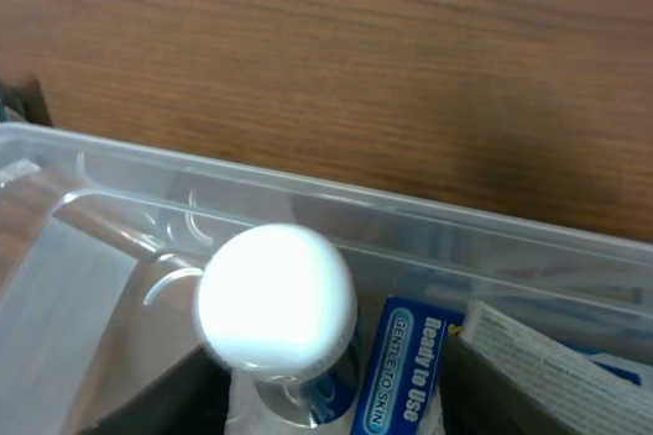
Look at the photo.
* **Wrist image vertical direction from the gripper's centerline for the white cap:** up
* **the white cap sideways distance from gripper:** left: 0.9 centimeters
